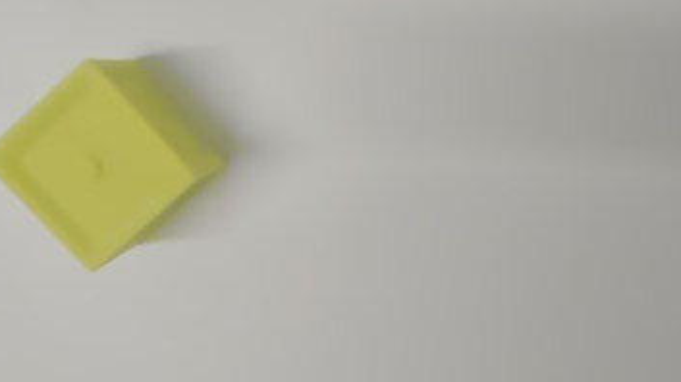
the yellow cube width, estimated ... 70 mm
